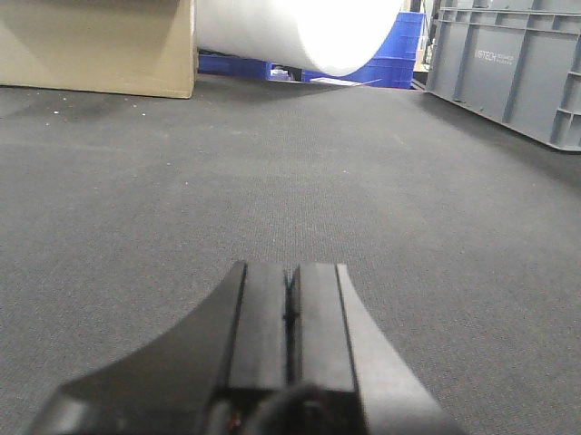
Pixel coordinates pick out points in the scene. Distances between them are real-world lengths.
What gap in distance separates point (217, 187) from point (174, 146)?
169 millimetres

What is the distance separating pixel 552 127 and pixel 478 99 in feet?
0.86

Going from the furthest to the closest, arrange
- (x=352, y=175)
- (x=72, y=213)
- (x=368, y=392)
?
(x=352, y=175)
(x=72, y=213)
(x=368, y=392)

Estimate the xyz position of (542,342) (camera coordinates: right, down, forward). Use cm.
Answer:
(18.7, 10.4, 32.2)

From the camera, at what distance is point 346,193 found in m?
0.55

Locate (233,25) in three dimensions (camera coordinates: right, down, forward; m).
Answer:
(-0.114, -0.422, 1.108)

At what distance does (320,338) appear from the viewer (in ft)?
0.27

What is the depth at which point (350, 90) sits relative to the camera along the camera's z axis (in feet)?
4.05

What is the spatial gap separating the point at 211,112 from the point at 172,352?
0.84 meters

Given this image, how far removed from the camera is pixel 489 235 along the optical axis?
47.7 centimetres

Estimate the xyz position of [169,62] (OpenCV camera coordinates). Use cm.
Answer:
(-23.6, -28.9, 96.0)

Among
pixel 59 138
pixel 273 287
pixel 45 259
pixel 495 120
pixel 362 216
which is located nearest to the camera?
pixel 273 287

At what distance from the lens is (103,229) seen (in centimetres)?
42.1

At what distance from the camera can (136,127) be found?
29.67 inches

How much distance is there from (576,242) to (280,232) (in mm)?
314

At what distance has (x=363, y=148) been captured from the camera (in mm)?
741

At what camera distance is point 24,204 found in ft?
1.50

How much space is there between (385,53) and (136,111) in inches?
38.84

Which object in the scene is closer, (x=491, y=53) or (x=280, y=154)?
(x=280, y=154)

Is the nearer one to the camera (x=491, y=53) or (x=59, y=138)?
(x=59, y=138)

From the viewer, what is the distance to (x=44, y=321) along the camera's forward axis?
0.30 meters

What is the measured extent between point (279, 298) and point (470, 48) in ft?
3.73

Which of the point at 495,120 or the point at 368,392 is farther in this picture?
the point at 495,120
